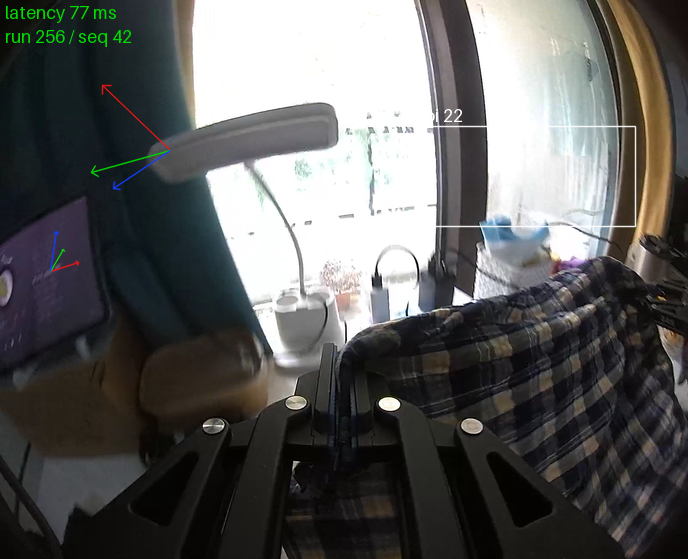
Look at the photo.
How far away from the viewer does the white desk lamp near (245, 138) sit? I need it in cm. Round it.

15 cm.

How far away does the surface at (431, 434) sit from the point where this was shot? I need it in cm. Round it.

6 cm.

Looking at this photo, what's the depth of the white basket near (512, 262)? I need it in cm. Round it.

28 cm.

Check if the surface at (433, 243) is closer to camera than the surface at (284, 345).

No.

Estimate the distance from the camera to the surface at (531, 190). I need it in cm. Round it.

42 cm.

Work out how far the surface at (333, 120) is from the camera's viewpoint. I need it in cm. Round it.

15 cm.

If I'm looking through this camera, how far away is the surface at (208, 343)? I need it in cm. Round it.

28 cm.

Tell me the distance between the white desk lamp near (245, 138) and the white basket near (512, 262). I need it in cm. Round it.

32 cm.

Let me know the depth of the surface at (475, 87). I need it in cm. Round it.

28 cm.

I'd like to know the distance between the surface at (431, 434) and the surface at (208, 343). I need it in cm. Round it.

28 cm.

